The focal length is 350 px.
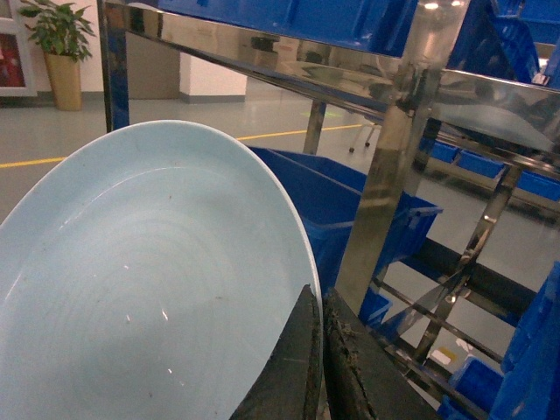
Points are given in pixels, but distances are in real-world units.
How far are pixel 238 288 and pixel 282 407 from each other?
2.91 inches

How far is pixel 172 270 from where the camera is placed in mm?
147

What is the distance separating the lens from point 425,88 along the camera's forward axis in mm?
291

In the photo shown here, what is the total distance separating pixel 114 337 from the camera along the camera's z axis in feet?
0.476

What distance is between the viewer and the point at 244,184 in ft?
0.450

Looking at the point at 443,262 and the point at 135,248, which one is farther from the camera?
the point at 443,262

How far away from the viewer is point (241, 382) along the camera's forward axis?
11.8cm

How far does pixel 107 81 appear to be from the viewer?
0.808 meters

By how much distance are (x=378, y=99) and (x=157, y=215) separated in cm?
24.6

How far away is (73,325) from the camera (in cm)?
15.2

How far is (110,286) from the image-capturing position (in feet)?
0.509

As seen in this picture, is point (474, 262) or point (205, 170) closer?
point (205, 170)

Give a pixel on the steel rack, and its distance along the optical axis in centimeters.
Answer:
[394, 175], 32.2 centimeters

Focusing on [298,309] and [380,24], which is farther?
[380,24]

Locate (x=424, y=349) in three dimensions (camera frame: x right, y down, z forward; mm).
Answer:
(501, 468, 1244)

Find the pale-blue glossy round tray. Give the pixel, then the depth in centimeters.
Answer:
[149, 289], 14.8 centimeters

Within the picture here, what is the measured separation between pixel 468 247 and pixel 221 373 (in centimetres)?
108.1

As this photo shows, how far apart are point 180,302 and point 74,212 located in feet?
0.248

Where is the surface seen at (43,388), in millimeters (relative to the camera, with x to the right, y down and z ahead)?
(-97, 69, 141)
